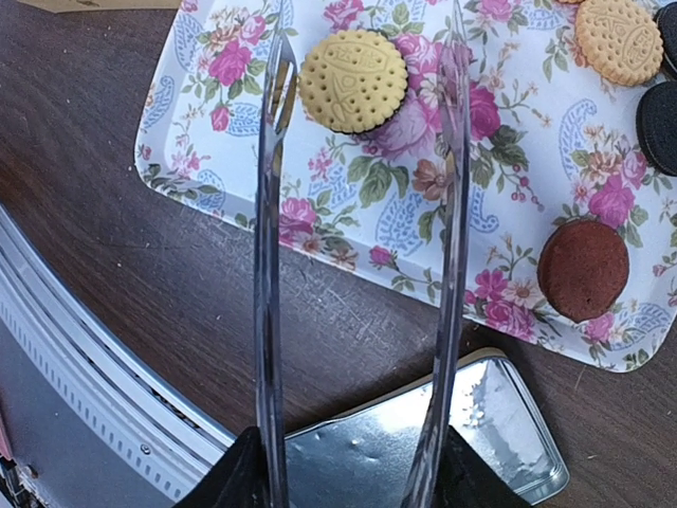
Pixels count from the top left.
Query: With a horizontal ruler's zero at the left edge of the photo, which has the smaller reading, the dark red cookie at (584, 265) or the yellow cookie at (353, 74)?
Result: The yellow cookie.
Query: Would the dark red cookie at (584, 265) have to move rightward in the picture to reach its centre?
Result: No.
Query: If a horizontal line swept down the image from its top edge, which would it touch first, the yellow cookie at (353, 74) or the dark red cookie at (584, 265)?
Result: The yellow cookie.
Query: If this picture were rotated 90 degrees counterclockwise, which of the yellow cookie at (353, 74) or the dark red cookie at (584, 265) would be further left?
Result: The yellow cookie.
